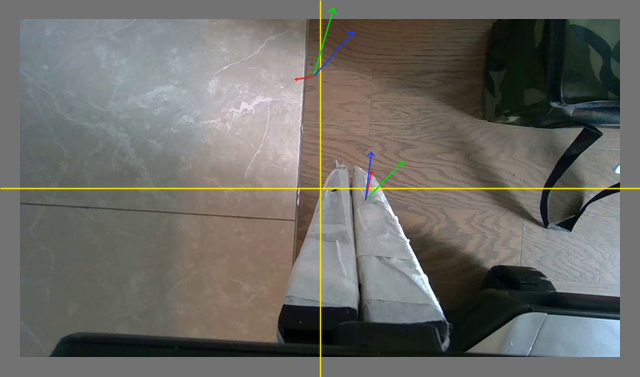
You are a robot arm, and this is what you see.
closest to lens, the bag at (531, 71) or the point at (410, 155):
The bag at (531, 71).
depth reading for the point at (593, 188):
59 cm.
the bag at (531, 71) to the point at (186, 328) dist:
76 cm.
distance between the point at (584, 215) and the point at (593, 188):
6 cm.
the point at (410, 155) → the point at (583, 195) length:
35 cm.
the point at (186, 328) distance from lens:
59 cm.
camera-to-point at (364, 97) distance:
59 cm.
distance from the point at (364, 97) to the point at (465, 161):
23 cm.
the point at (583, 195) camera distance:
59 cm.
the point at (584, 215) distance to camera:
59 cm.
